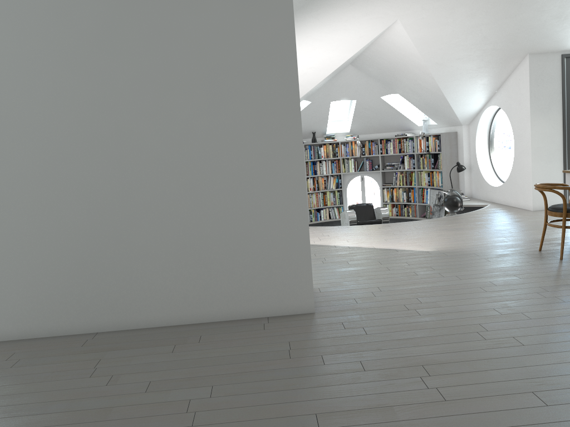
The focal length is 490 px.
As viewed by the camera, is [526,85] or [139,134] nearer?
[139,134]

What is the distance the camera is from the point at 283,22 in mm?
3591

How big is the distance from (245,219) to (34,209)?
1.54 meters

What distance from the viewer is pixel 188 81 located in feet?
11.8

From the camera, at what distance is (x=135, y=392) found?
2725 millimetres

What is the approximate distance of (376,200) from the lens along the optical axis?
121 feet

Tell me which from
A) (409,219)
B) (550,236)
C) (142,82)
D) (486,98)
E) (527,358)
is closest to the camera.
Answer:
(527,358)

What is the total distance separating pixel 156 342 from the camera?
3450 mm

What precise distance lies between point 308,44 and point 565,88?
4132 mm

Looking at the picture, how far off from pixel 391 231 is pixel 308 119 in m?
4.94

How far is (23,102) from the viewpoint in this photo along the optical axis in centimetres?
355

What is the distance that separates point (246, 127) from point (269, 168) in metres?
0.34

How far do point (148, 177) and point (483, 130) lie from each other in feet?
25.6

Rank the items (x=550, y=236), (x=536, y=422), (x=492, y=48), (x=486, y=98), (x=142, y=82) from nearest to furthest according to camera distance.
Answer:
(x=536, y=422), (x=142, y=82), (x=550, y=236), (x=492, y=48), (x=486, y=98)

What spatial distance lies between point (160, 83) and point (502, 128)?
3211 cm

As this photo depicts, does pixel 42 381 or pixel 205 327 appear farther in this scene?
pixel 205 327

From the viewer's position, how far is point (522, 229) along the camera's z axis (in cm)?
644

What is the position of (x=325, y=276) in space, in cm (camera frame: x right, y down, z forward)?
(40, 77, 484)

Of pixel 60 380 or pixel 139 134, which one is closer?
pixel 60 380

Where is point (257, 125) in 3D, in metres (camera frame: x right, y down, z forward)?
(-0.20, -0.54, 3.65)

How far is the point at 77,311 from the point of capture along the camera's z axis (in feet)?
12.2

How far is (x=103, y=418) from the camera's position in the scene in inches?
97.3

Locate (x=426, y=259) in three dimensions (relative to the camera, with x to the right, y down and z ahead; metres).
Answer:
(1.49, 0.65, 5.21)
